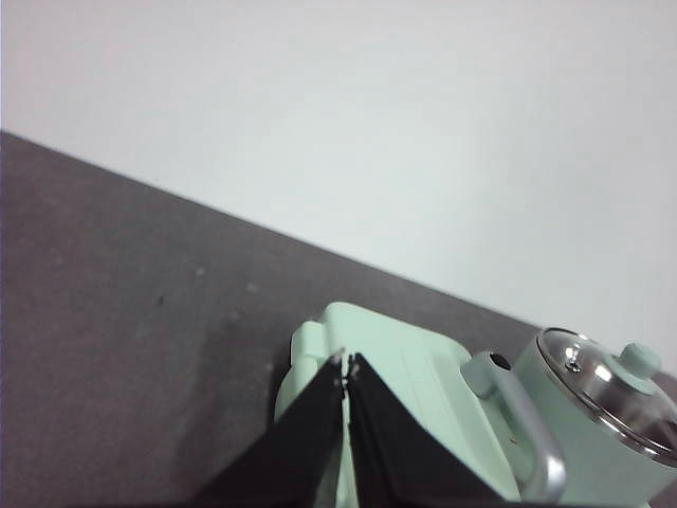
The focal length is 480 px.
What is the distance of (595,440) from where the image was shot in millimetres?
384

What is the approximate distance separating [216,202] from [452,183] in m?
0.374

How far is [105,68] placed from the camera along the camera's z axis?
634 mm

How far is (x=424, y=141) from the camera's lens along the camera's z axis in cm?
73.7

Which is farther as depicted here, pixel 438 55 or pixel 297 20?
pixel 438 55

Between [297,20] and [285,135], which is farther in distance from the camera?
[285,135]

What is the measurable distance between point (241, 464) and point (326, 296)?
57.3cm

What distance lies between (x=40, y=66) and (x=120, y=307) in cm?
38.5

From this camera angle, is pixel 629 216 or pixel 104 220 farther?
pixel 629 216

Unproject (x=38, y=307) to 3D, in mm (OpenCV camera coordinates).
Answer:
(-260, 45, 408)

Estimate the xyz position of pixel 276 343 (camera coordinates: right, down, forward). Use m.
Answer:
(-0.074, 0.095, 0.511)

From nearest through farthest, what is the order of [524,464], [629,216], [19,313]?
1. [524,464]
2. [19,313]
3. [629,216]

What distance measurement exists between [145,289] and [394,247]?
0.434 meters

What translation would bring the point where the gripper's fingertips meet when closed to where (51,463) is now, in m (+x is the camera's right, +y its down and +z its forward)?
(-0.186, 0.101, 0.179)

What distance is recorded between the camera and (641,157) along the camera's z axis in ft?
2.610

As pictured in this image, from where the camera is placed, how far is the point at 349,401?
0.109 metres

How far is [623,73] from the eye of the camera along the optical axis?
0.729m

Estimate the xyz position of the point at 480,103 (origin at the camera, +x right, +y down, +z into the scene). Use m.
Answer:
(0.201, -0.227, 0.722)

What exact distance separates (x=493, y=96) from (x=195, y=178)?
18.15 inches

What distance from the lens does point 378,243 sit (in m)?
0.808

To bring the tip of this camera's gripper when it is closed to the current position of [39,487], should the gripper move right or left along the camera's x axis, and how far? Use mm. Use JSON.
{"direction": "left", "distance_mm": 185}

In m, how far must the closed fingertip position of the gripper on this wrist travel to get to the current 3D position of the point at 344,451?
0.205

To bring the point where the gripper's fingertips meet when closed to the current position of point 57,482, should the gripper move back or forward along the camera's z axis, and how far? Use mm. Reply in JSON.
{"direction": "forward", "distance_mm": 171}

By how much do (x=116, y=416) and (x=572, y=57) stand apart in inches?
28.99

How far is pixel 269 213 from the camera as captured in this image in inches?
29.83

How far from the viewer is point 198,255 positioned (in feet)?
1.949

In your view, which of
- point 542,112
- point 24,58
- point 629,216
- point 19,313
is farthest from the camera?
point 629,216
